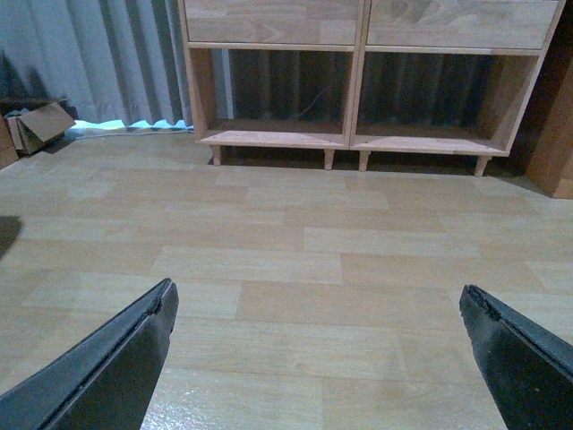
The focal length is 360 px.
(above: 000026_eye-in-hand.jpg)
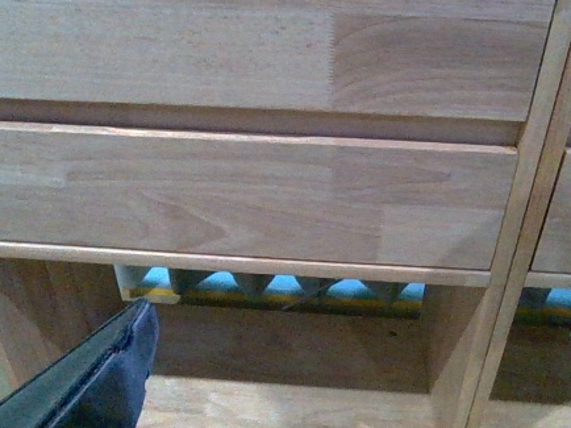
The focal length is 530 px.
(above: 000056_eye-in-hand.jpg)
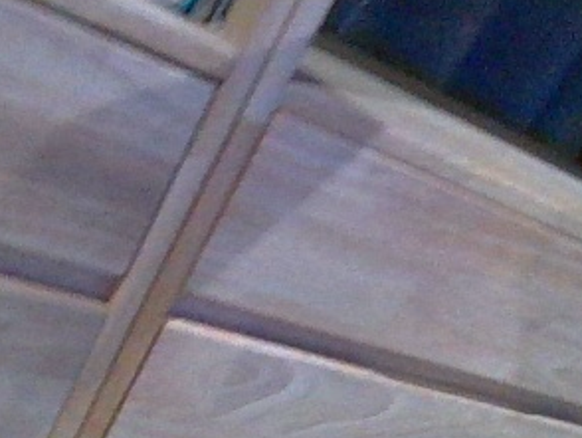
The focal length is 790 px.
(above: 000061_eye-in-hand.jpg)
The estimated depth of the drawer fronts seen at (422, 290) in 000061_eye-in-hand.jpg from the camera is 0.56 m.
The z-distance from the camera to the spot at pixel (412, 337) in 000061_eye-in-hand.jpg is 0.58 m.
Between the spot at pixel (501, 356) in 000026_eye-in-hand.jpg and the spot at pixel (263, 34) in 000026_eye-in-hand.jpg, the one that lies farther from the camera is the spot at pixel (263, 34) in 000026_eye-in-hand.jpg.
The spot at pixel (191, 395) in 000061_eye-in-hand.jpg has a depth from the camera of 0.54 m.
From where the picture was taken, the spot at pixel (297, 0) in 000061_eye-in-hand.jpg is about 0.42 m away.
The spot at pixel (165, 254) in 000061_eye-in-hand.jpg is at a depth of 0.47 m.
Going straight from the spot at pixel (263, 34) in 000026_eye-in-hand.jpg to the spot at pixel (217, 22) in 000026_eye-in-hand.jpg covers 0.16 m.
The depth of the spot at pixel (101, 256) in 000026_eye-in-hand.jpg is 0.93 m.
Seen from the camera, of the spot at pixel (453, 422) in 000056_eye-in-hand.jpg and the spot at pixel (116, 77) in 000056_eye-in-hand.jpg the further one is the spot at pixel (453, 422) in 000056_eye-in-hand.jpg.
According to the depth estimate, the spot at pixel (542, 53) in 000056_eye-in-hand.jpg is 0.38 m from the camera.
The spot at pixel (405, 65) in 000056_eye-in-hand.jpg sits 0.40 m from the camera.
